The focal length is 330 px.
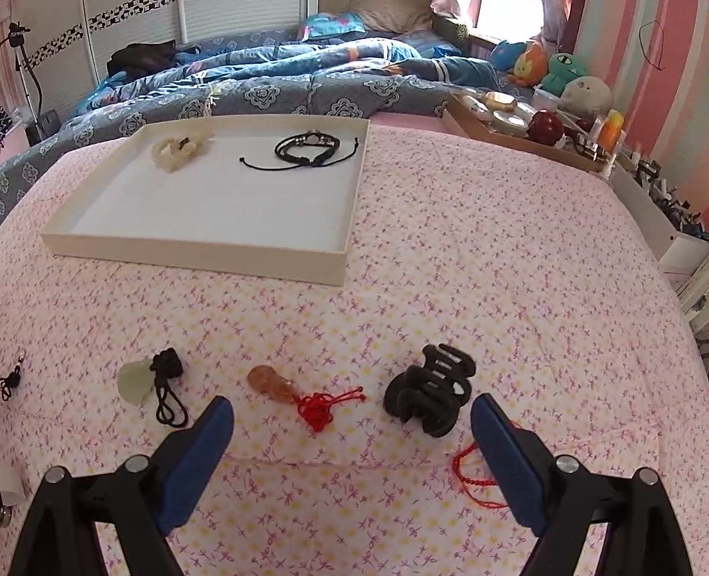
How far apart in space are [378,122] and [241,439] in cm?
66.9

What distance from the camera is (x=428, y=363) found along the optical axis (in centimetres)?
16.2

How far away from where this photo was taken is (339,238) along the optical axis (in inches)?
10.61

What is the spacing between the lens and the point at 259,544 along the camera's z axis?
0.127 m

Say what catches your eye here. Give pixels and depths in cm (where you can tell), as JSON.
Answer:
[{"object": "white tray", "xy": [202, 260], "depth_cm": 22.9}, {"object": "red string", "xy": [472, 474]}]

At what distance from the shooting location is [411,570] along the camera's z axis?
0.402 ft

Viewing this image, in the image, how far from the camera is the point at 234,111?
64.8 centimetres

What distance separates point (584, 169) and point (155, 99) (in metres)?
1.045

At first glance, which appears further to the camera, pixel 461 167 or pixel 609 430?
pixel 461 167

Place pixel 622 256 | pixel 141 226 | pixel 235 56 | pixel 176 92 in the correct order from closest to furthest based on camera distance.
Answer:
pixel 141 226, pixel 622 256, pixel 176 92, pixel 235 56

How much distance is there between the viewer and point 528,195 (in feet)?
1.149

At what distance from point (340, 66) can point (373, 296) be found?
123.8 centimetres

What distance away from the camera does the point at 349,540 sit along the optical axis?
134 mm

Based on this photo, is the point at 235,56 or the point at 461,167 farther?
the point at 235,56

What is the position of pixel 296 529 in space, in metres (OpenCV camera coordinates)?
(-0.030, 0.127, 0.135)

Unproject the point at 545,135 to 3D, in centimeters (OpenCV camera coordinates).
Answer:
(35.8, -29.2, 49.0)

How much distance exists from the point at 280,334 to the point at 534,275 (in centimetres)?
22.2

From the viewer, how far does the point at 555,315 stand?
0.237m
